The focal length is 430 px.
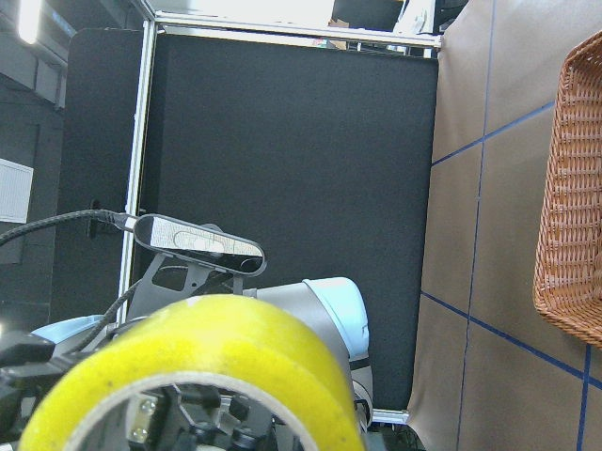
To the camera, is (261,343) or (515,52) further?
(515,52)

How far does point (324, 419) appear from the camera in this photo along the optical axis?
0.358ft

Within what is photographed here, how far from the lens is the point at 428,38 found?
4.472 feet

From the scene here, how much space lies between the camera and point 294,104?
1414mm

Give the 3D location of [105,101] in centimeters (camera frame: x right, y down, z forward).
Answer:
(-63.1, -39.6, 139.7)

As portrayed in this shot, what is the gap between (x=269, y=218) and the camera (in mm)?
1409

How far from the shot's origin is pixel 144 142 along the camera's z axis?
4.547ft

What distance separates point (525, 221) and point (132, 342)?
0.770 metres

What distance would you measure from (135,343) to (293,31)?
1.421 metres

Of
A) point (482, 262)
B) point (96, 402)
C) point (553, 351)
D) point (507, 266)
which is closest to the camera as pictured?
point (96, 402)

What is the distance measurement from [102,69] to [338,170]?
32.57 inches

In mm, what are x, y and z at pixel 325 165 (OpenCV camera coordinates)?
(77, -189, 1406)

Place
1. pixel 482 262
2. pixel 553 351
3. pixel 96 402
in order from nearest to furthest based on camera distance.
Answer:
1. pixel 96 402
2. pixel 553 351
3. pixel 482 262

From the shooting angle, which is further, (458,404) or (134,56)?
(134,56)

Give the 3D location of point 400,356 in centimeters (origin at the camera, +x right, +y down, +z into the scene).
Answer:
(30.7, 41.6, 136.3)

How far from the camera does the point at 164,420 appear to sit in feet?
0.643

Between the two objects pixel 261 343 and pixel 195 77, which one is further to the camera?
pixel 195 77

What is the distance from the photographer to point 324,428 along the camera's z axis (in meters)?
0.108

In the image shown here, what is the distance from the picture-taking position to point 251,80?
142.0 cm

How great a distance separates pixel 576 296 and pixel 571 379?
125 millimetres

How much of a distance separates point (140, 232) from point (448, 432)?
0.977 m

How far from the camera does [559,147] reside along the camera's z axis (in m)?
0.559

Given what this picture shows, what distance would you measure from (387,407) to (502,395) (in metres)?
0.649
